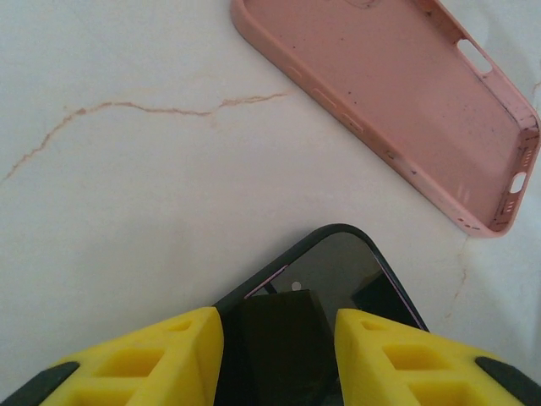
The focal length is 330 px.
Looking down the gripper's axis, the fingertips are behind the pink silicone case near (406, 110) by 8 cm.
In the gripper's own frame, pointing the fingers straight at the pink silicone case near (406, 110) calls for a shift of 6 cm right and 5 cm up.
